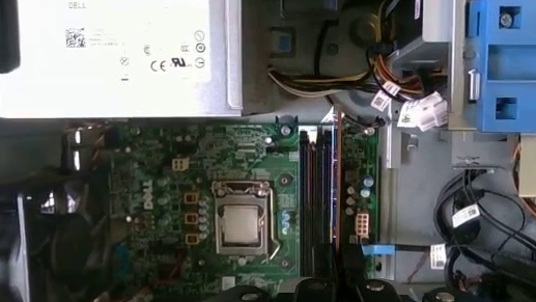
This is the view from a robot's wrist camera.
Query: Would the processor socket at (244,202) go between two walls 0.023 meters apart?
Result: No.
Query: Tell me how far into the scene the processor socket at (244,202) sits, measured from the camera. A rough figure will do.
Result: 14 inches.
